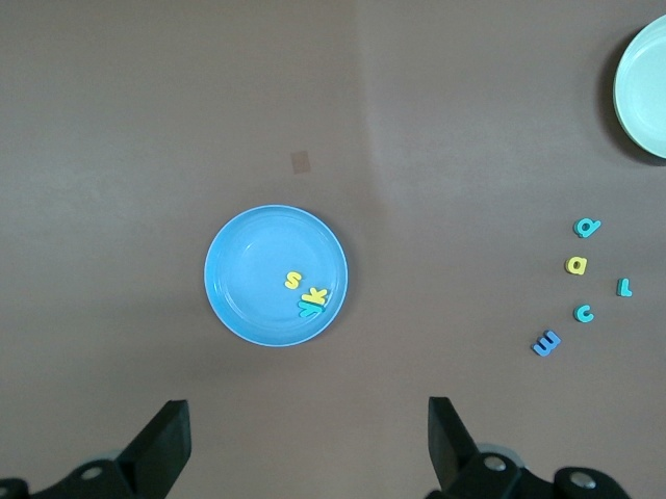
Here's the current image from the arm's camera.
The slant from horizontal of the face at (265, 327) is 23 degrees.
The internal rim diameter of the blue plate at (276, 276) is 18.6 centimetres.
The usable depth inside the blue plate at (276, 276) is 2.0 centimetres.
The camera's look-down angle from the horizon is 86 degrees.
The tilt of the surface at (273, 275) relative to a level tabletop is 1 degree.
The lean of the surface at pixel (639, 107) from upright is 87 degrees.
